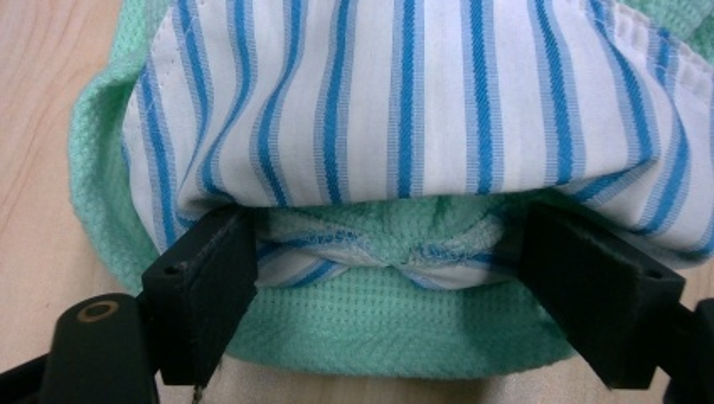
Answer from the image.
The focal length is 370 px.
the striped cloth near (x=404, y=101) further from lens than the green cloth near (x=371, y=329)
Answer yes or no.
no
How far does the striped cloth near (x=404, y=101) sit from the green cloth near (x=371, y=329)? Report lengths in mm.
56
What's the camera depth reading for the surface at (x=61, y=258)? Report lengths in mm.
106
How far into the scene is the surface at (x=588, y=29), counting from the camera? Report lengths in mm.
73
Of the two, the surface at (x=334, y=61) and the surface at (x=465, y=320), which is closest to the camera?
surface at (x=334, y=61)
